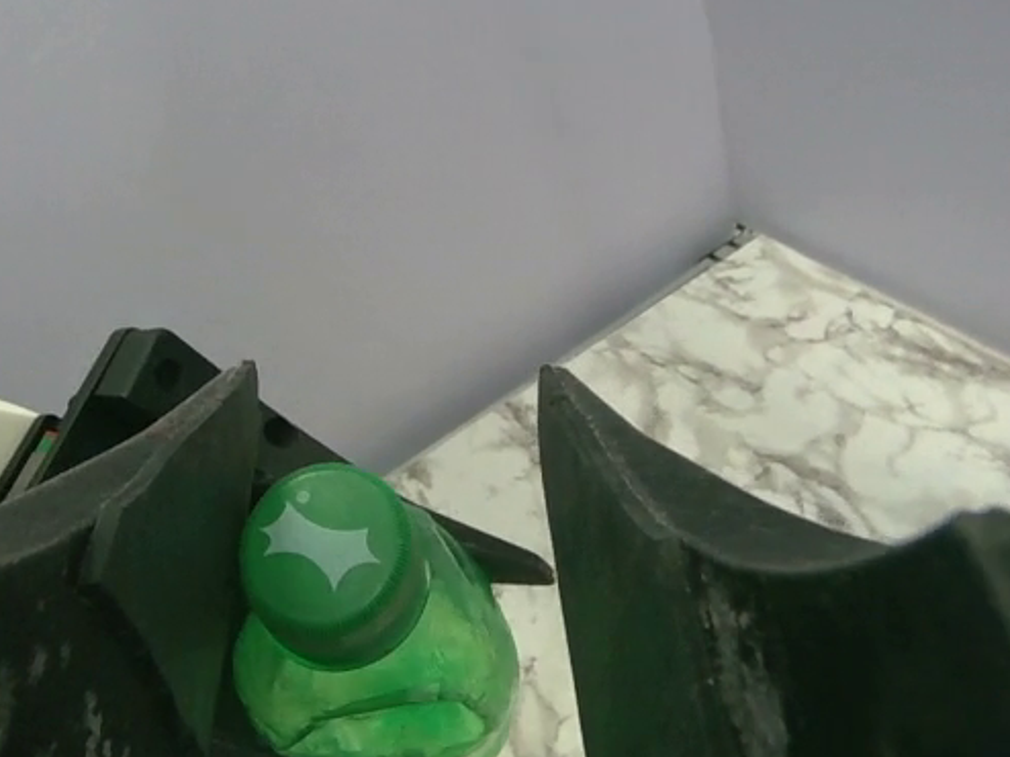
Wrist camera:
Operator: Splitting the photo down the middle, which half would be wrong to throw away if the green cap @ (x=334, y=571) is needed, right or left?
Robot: left
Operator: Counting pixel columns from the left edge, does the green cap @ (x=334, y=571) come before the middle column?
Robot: yes
